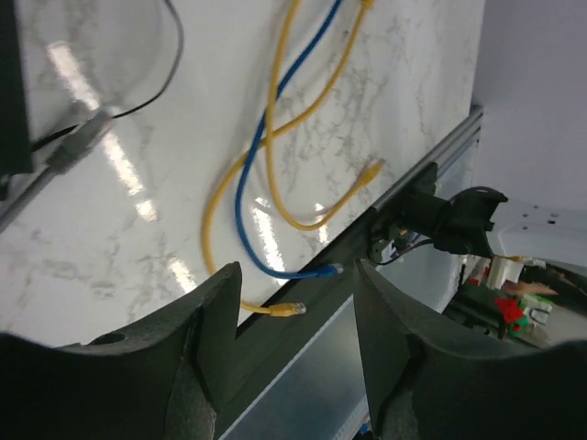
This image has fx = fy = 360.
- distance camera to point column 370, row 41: 38cm
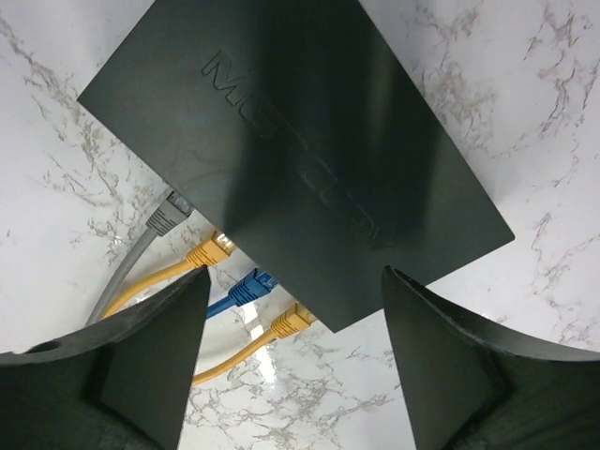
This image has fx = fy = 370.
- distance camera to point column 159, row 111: 14cm
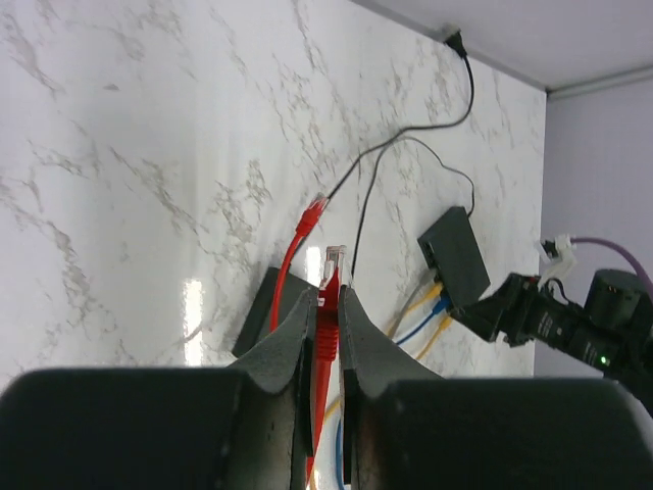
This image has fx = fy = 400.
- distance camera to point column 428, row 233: 61cm
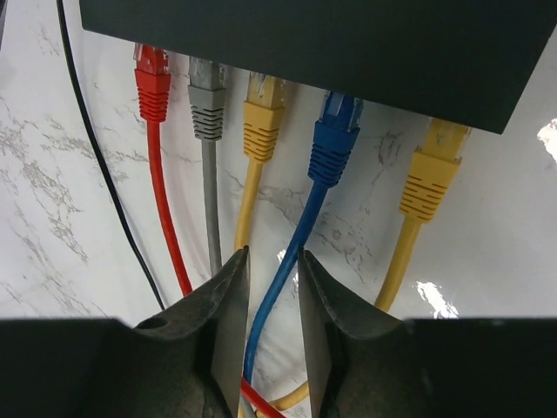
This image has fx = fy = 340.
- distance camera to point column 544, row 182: 10cm
